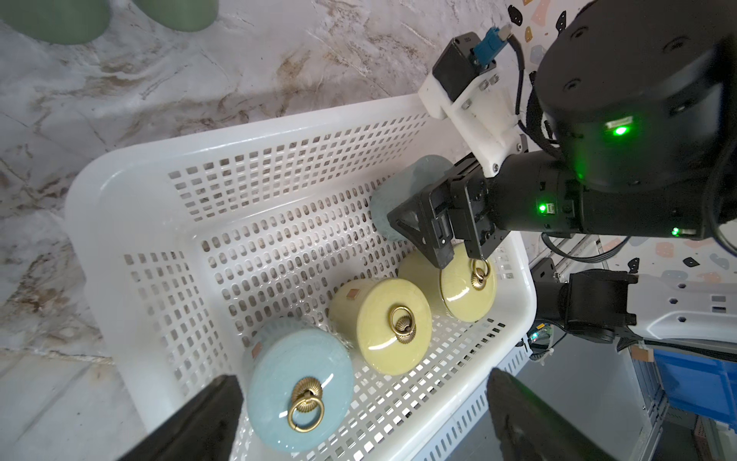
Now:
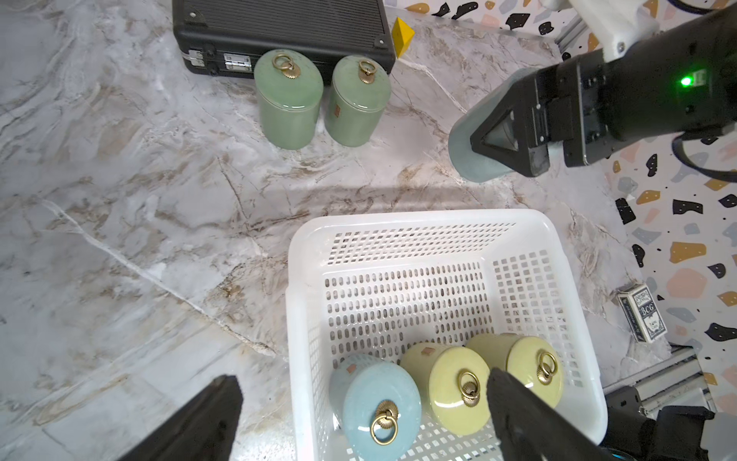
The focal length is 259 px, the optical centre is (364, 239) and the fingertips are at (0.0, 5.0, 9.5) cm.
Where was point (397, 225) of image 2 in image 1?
[271, 141]
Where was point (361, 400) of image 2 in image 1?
[269, 391]
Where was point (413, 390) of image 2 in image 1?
[338, 349]
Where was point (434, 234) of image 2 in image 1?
[335, 146]
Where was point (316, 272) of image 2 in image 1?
[169, 237]
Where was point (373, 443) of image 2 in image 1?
[293, 433]
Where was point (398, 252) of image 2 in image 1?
[295, 182]
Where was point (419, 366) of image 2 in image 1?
[346, 313]
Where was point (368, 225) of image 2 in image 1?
[220, 149]
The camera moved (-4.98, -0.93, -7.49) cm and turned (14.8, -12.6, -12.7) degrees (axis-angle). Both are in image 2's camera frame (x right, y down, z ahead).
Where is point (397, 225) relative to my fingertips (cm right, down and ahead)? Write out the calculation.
In image 1: (271, 141)
Lens distortion: small
Without the rotation = (271, 141) rotated by (-14.8, 12.6, 12.7) degrees = (349, 204)
Disparity in x = 349 - 397 = -48 px
Pixels from centre = 349 - 364 = -15 px
Depth = (focal length · move right - pixels from centre · move ahead) / disparity = (259 · (-4.98) - (-15) · (-7.49)) / (-48) = (-1289.82 - 112.35) / (-48) = -1402.17 / (-48) = 29.2 cm
Right of the camera ≈ 3.8 cm
Down from the camera ≈ -1.4 cm
Offset = (right, down, depth) - fingertips = (3.8, -1.4, 29.2) - (0.0, 5.0, 9.5) = (3.8, -6.4, 19.7) cm
Between the fingers? no
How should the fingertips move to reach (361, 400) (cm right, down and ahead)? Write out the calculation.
In image 1: (269, 391)
Lens distortion: small
Without the rotation = (269, 391) rotated by (-14.8, 12.6, 12.7) degrees = (276, 458)
Disparity in x = 276 - 361 = -85 px
Pixels from centre = 276 - 364 = -88 px
Depth = (focal length · move right - pixels from centre · move ahead) / disparity = (259 · (-4.98) - (-88) · (-7.49)) / (-85) = (-1289.82 - 659.12) / (-85) = -1948.94 / (-85) = 22.9 cm
Right of the camera ≈ -0.3 cm
Down from the camera ≈ 13.3 cm
Offset = (right, down, depth) - fingertips = (-0.3, 13.3, 22.9) - (0.0, 5.0, 9.5) = (-0.3, 8.3, 13.4) cm
Between the fingers? no
